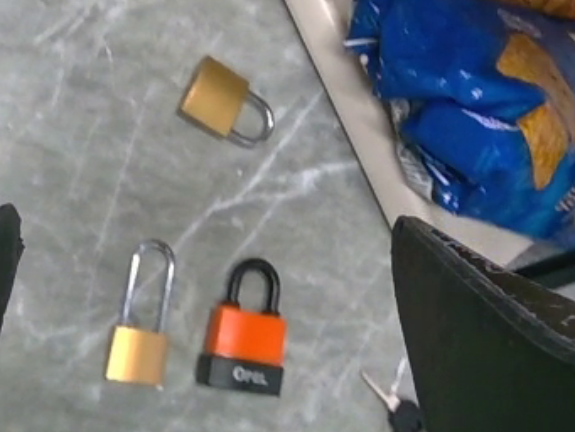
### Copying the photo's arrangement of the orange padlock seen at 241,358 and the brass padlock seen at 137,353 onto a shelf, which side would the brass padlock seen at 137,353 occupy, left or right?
left

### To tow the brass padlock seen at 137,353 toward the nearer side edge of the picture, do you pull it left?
yes

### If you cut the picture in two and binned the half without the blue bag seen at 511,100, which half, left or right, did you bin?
left

